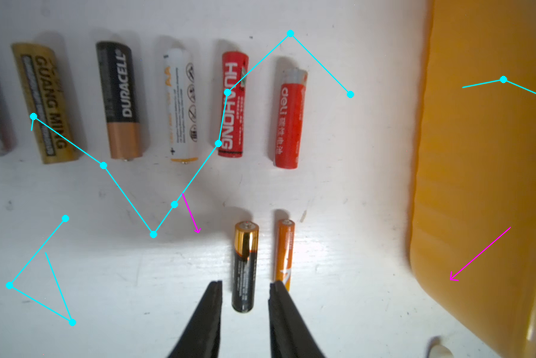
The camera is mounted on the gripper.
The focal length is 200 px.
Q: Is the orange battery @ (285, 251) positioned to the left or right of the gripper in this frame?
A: Right
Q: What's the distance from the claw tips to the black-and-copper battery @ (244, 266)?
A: 0.7 inches
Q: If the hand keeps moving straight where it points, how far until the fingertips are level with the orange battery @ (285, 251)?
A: 1.0 inches
